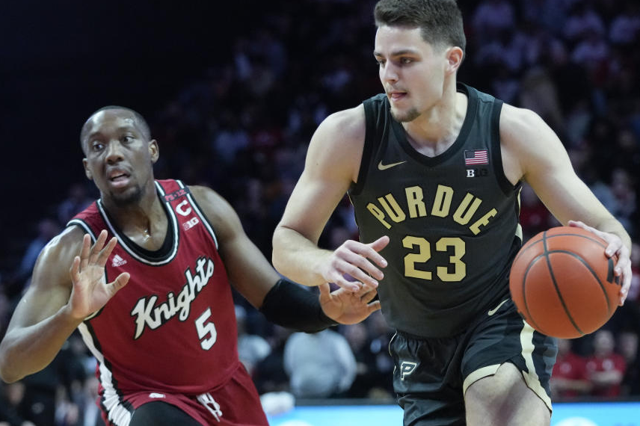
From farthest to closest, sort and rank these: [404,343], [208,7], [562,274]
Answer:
[208,7]
[404,343]
[562,274]

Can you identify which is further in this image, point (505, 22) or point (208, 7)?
point (208, 7)

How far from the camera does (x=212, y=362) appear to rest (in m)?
4.48

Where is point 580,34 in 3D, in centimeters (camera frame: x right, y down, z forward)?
(340, -233, 1199)

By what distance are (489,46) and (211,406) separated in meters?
8.97

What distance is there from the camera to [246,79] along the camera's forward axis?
1448 centimetres

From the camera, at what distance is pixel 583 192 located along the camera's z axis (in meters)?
3.70

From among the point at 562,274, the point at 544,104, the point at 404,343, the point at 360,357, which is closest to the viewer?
the point at 562,274

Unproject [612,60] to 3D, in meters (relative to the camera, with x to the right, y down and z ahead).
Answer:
(3.72, -1.93, 11.67)

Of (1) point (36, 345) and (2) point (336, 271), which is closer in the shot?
(2) point (336, 271)

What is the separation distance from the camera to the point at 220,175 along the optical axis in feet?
43.5

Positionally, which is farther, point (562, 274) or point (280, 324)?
point (280, 324)

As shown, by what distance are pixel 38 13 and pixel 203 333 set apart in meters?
12.0

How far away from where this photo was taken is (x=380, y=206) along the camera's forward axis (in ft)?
12.8

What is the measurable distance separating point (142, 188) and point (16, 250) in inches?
386

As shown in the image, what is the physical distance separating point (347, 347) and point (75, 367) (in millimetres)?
2878

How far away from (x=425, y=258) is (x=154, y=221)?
4.86 ft

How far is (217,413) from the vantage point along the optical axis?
438 cm

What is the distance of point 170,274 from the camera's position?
4440mm

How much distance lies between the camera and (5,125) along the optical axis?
49.4ft

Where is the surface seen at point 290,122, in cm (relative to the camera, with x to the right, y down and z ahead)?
(-43, -133, 1354)

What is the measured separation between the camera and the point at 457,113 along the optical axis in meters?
3.96

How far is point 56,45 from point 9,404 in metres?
7.93
